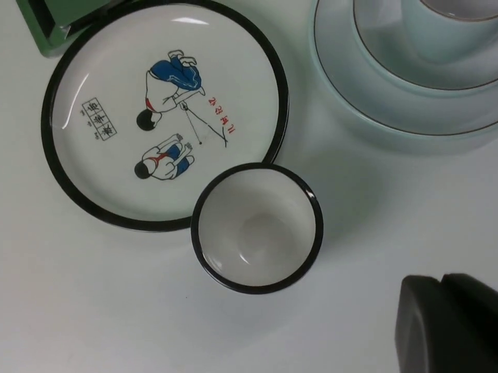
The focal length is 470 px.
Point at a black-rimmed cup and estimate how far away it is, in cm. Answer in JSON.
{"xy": [258, 218], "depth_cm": 32.6}
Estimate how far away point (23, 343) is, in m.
0.346
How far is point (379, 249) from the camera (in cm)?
33.7
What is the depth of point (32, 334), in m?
0.347
